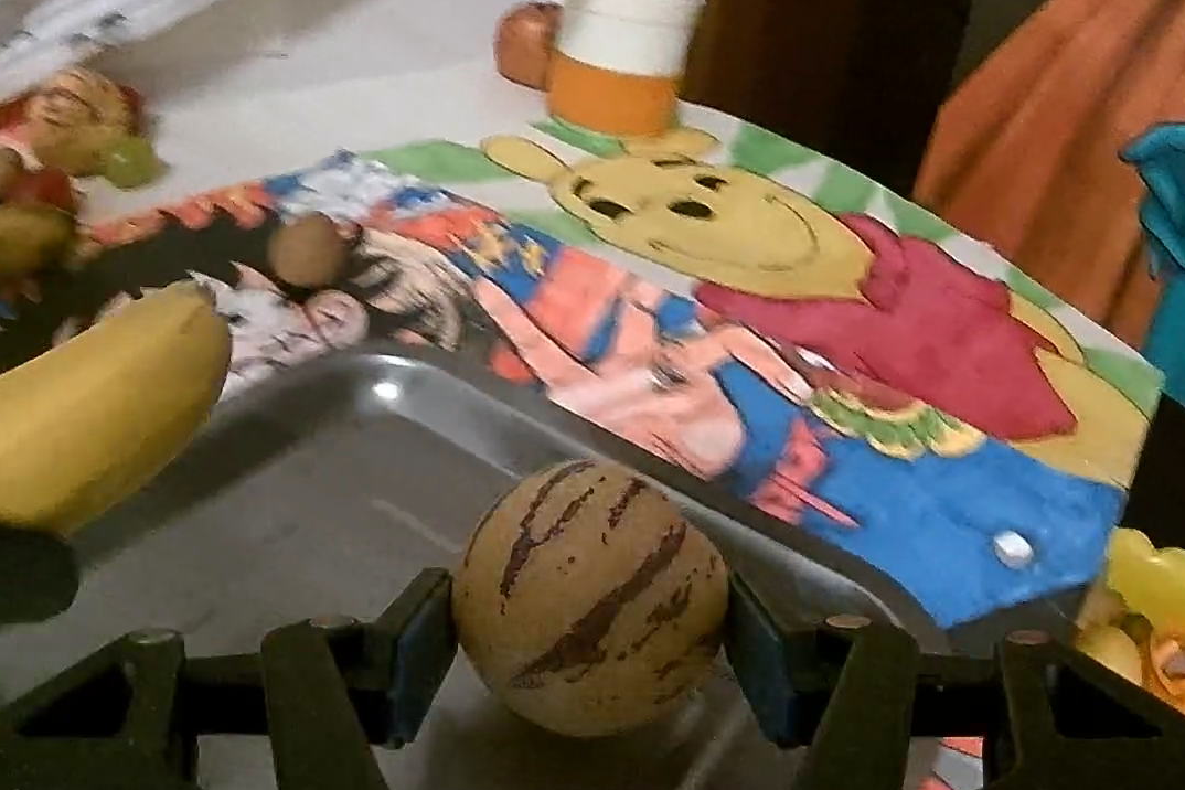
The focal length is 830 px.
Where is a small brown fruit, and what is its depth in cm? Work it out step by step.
Pixel: (303, 253)
Edges: (300, 290), (316, 213)
Size in the image = √((316 - 300)² + (290 - 213)²) = 79 px
Real size ≈ 2.9 cm
Depth = focal length · real size / size in the image = 830 · 2.9 / 79 = 30.5 cm
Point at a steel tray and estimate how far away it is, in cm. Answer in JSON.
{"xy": [318, 512], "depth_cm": 20.7}
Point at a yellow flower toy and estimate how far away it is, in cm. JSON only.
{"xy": [1178, 644], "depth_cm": 43.1}
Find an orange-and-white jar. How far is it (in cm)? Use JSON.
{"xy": [627, 54], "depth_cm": 44.4}
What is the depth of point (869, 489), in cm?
22.5
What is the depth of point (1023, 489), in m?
0.214
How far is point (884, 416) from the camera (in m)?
0.240
